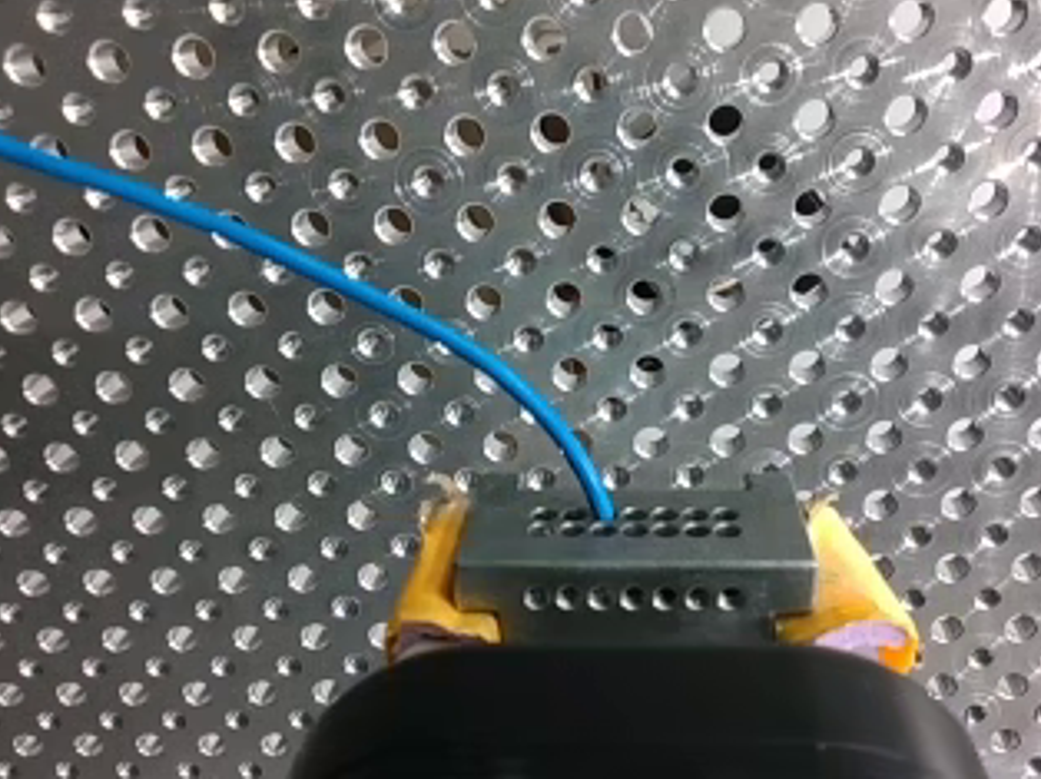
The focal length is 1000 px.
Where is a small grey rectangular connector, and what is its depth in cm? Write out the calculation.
Position in the image: (684, 571)
Endpoints: (459, 558), (813, 558)
Span in pixels = 813 - 459 = 354 px
Physical span ~ 4.3 cm
Depth = focal length * physical span / span in pixels = 1000 * 4.3 / 354 = 12.1 cm
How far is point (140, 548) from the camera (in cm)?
28.4
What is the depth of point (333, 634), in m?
0.293
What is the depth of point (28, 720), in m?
0.312
